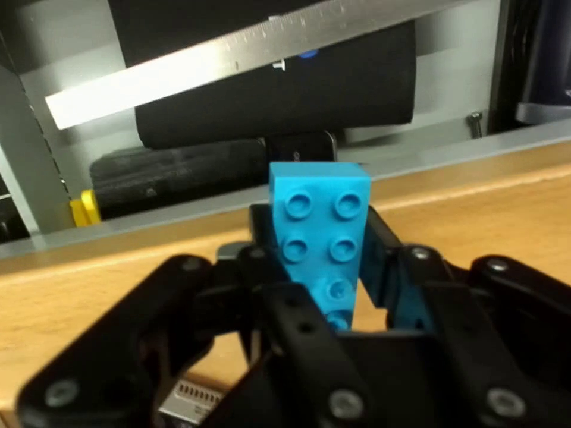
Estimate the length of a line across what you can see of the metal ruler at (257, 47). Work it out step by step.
Real span ~ 2.7 cm
Edges: (251, 26), (263, 65)
Apparent span = sqrt((263 - 251)**2 + (65 - 26)**2) = 41 px
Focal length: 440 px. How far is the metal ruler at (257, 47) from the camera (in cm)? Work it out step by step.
Depth = focal length * real span / apparent span = 440 * 2.7 / 41 = 29.0 cm
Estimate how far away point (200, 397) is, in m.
0.241
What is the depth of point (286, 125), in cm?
32.2
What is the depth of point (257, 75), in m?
0.309
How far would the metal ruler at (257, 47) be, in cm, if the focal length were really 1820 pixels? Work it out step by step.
Depth = focal length * real span / apparent span = 1820 * 2.7 / 41 = 119.9 cm
